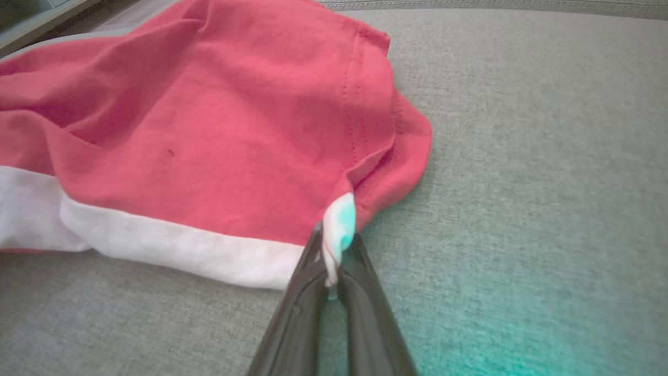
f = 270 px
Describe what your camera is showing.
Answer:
My dark gripper is at the edge of a red cloth with a white band, which lies crumpled on a grey fabric surface with a teal glow at the lower right.
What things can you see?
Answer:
I can see a red and white cloth, a grey fabric surface and the dark jaws of my gripper.
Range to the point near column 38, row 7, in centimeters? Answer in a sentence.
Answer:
The depth of the point near column 38, row 7 is 143.8 cm.
